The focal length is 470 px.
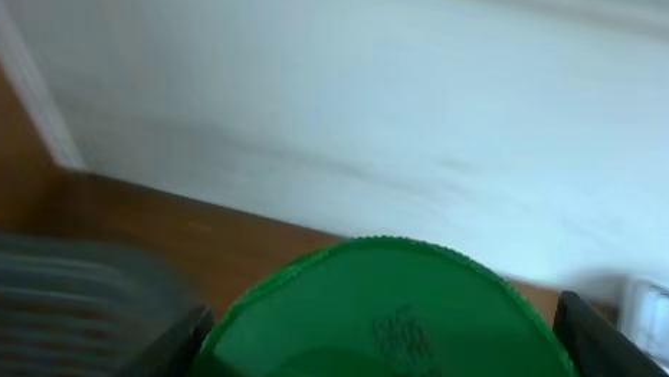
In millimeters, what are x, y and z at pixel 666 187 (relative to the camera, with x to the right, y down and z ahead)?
(353, 0, 465)

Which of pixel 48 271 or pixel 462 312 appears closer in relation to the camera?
pixel 462 312

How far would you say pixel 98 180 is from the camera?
2.301 ft

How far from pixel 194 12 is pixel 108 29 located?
11.4 cm

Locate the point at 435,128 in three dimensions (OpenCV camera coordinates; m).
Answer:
(0.109, -0.064, 0.494)

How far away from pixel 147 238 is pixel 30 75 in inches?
9.67

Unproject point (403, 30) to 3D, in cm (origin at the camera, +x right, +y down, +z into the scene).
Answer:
(6.5, -14.8, 42.7)

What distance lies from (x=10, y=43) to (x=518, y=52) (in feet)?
1.884

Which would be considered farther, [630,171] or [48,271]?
[630,171]

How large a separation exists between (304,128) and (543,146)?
0.865 feet

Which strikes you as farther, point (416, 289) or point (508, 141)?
point (508, 141)

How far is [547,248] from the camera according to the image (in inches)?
22.53

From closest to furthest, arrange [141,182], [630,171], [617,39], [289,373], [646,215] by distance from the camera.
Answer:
1. [289,373]
2. [617,39]
3. [630,171]
4. [646,215]
5. [141,182]

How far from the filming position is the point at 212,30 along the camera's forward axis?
485mm

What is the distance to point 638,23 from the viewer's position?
1.188 feet

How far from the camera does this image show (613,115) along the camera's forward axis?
0.427m

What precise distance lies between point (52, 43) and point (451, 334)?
0.621 meters

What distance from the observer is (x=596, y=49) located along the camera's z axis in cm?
38.9

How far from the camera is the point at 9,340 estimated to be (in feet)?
1.166

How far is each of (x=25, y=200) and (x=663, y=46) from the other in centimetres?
77.2

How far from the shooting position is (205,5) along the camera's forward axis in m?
0.466

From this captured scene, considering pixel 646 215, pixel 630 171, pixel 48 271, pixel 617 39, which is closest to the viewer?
pixel 48 271

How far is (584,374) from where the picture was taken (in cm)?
7.0
